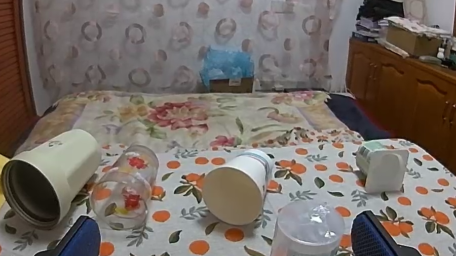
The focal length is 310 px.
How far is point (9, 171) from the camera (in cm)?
29.9
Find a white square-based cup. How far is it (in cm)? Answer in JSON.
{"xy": [382, 167], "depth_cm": 38.4}
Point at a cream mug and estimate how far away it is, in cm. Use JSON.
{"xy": [50, 177], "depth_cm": 28.8}
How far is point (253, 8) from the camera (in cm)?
211.8
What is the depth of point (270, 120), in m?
1.314
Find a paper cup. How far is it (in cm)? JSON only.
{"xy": [238, 184], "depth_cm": 32.5}
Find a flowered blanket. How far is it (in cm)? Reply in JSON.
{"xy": [202, 114], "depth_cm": 135.6}
